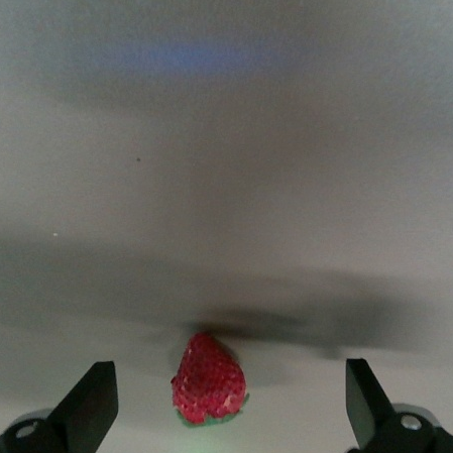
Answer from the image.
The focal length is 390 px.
Q1. Tell me if the red strawberry @ (209, 384) would slide into a 6 cm opening without touching the sides. Reply YES or NO.
A1. YES

